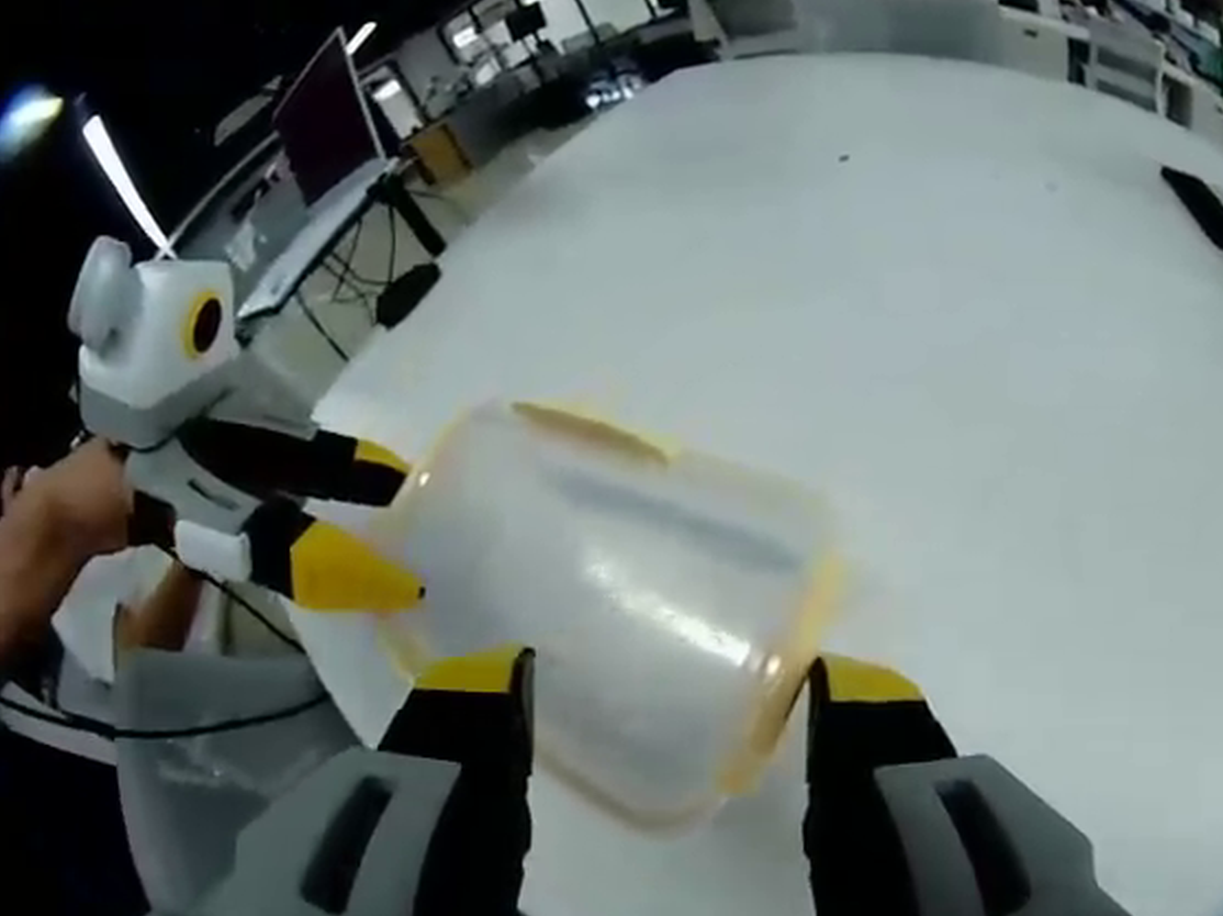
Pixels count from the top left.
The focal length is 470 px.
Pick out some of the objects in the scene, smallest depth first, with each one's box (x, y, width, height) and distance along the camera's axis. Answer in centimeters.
1. white desk: [237, 158, 154, 161]; 47.3 cm
2. black smartphone: [375, 264, 66, 65]; 47.4 cm

